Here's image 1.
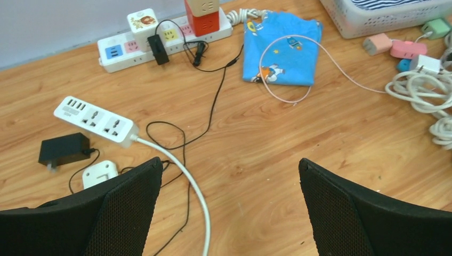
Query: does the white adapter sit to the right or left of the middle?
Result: left
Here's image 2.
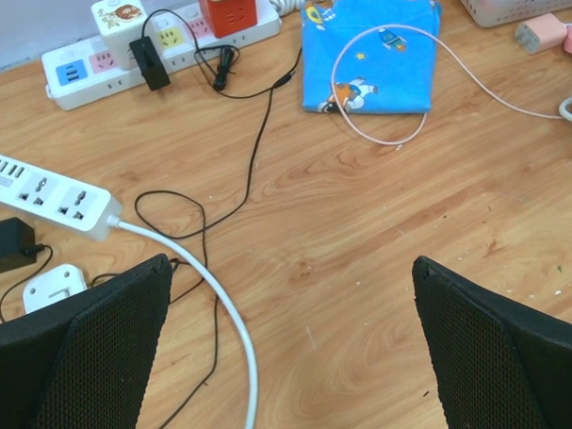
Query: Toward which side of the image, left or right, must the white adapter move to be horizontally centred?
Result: right
